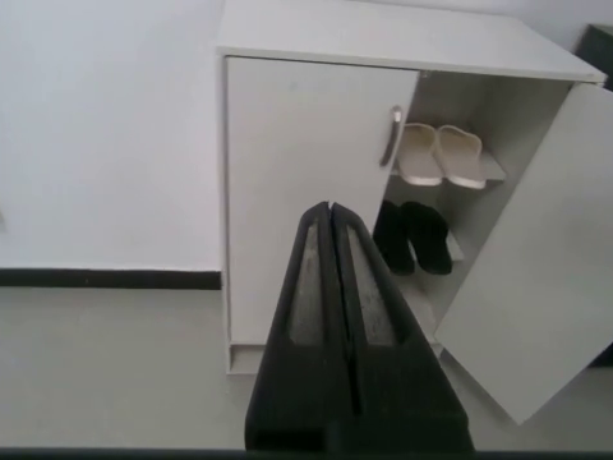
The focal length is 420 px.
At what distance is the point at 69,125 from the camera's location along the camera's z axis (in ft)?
1.93

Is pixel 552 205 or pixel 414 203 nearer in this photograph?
pixel 552 205

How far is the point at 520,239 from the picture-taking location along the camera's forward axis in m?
0.52

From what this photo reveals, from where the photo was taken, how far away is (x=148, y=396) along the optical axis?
2.186ft

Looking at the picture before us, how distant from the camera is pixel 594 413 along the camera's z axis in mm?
746

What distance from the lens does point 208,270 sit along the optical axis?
2.630 feet

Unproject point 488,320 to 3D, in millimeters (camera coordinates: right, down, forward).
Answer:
(256, 127, 592)

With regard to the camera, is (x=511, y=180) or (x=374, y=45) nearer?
(x=374, y=45)

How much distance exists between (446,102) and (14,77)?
0.60 m

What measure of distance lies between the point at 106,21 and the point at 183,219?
0.32 meters

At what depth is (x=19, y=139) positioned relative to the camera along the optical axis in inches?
23.41

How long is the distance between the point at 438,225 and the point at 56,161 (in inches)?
23.20

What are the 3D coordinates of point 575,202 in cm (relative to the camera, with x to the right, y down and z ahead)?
(28.7, -2.9, 45.1)

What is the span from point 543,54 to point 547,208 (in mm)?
166

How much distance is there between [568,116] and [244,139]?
1.082ft

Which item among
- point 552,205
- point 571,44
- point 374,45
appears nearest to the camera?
point 374,45

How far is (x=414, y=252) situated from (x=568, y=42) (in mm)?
360

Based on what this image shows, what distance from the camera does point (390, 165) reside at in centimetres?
44.1

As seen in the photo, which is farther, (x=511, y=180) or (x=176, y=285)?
(x=176, y=285)

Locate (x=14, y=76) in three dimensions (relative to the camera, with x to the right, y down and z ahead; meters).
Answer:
(-0.383, -0.202, 0.537)

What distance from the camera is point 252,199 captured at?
0.45m

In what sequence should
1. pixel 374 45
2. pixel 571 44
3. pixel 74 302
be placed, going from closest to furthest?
pixel 374 45
pixel 571 44
pixel 74 302

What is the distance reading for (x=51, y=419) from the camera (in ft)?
2.04
